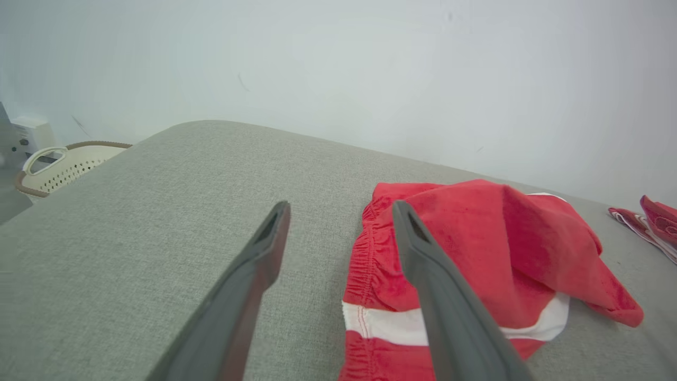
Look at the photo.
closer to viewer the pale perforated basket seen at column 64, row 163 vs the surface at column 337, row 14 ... The surface at column 337, row 14
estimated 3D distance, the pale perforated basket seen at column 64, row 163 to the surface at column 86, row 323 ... 27 inches
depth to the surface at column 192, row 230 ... 9 inches
